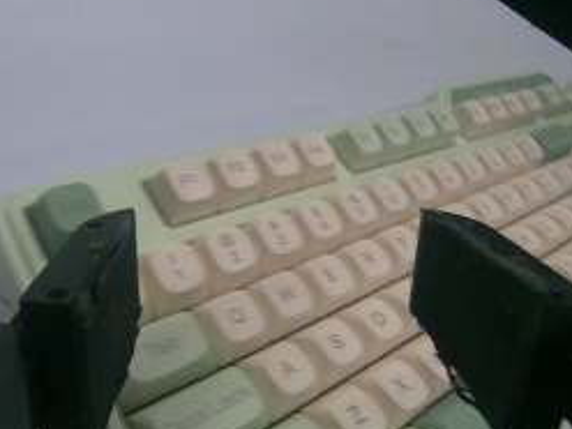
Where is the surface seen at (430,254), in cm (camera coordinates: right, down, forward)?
(2.7, 0.8, 10.0)

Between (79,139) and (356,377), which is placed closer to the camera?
(356,377)

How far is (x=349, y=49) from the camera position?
1.187ft

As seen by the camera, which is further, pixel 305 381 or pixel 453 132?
pixel 453 132

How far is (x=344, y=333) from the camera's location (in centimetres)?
14.6

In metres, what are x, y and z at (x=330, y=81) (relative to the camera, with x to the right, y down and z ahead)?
(0.027, -0.081, 0.319)

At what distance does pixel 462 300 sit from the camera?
0.294 feet

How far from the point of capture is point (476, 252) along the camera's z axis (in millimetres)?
87

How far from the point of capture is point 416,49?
403mm

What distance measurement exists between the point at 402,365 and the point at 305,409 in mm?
34

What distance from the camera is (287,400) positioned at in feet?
0.41

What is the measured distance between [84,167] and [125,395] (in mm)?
113

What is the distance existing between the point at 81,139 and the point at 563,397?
190 mm

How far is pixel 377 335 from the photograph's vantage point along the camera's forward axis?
15.0 cm

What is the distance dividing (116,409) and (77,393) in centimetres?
5.0

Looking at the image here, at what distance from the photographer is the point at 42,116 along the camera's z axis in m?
0.21

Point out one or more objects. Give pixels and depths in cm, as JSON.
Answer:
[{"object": "keyboard", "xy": [384, 183], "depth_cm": 19.7}]

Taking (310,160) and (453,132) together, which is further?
(453,132)
